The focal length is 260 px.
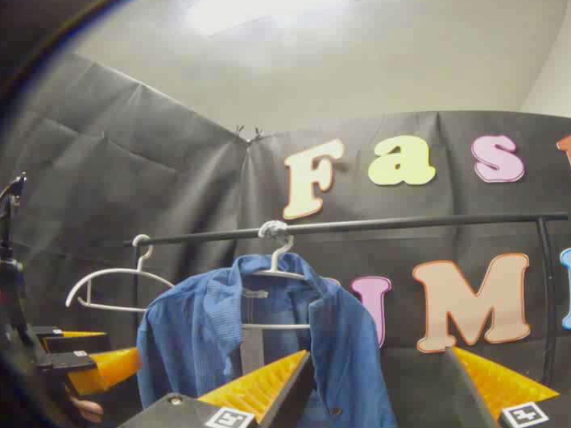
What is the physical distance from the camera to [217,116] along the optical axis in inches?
65.23

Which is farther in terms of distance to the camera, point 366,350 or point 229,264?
point 229,264

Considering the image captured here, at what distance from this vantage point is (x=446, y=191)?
0.72 metres

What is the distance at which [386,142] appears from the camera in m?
0.93

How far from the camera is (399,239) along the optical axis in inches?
28.17

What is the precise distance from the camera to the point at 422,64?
4.618 feet

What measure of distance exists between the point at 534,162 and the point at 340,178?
29.78 inches

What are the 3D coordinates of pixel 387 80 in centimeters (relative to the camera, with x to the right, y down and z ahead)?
(63.9, -116.9, 158.2)

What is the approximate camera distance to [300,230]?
43.4cm

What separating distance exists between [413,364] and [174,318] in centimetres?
63.9

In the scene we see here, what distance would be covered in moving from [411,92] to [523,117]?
3.642ft

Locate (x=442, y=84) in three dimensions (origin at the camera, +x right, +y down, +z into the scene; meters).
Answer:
(1.070, -1.222, 1.502)

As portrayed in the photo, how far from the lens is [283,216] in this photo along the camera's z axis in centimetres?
100.8

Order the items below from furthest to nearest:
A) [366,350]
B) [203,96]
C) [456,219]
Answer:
[203,96] > [366,350] > [456,219]

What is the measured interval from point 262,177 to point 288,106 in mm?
895

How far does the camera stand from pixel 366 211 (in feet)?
2.73

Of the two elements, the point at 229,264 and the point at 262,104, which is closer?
the point at 229,264

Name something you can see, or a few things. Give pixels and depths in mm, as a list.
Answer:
- rail (382, 225): 384 mm
